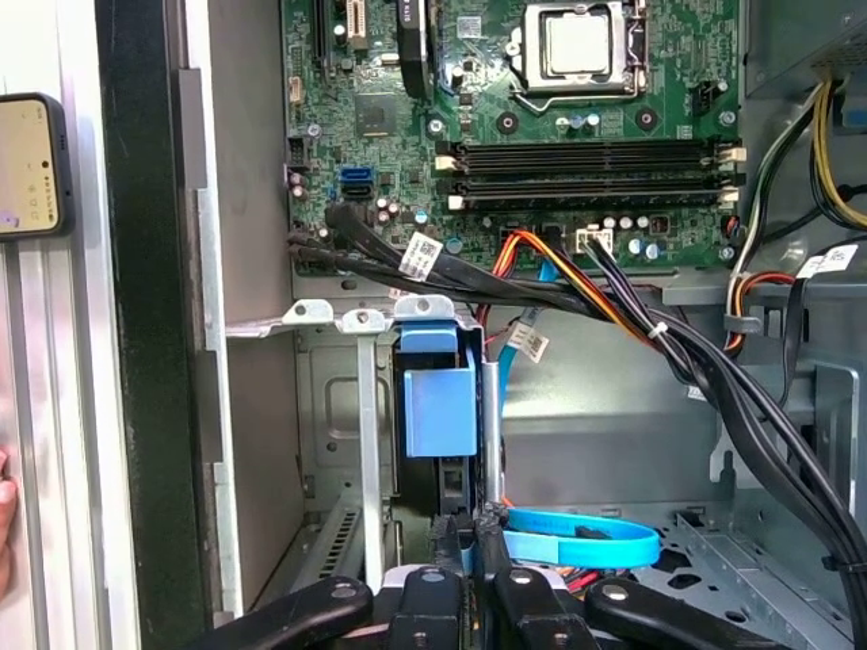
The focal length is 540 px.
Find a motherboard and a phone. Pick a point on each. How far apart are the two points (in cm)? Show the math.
Motherboard: at (474, 121), depth ≈ 28.8 cm
Phone: at (37, 206), depth ≈ 30.1 cm
Offset in the image plane ≈ 25.1 cm
Depth offset = 30.1 − 28.8 = 1.3 cm
Straight-line distance = √(offset in the image plane² + depth offset²) = √(25.1² + 1.3²) = 25.1 cm
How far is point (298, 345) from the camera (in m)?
0.31
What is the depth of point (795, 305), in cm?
23.1
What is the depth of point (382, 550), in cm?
16.8
